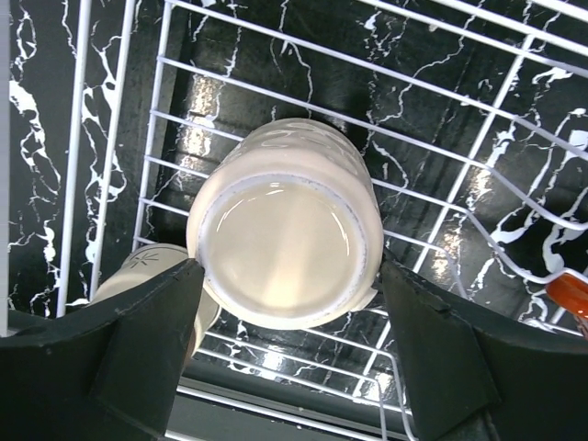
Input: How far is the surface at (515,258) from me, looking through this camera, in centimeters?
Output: 25.9 cm
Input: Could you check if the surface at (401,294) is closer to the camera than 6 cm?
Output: no
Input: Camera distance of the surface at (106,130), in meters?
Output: 0.240 m
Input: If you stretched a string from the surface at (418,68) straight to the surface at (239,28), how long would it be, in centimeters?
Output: 11.2 cm
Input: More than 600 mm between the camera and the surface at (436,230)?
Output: no
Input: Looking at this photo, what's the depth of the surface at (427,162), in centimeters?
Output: 23.7 cm
